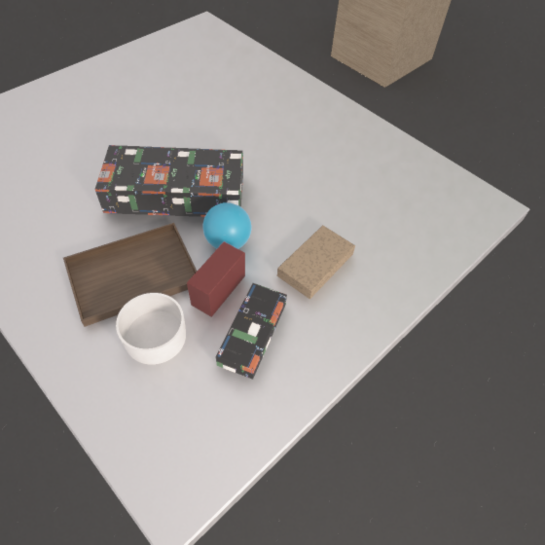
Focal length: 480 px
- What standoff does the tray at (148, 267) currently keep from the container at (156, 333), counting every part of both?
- 1.1 centimeters
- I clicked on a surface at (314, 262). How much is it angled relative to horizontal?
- 0°
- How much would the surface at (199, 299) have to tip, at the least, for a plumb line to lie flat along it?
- 0°
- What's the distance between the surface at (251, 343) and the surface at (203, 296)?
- 8.1 centimeters
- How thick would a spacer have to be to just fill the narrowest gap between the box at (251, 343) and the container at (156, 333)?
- 4.8 centimeters
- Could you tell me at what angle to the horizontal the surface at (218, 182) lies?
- 0°
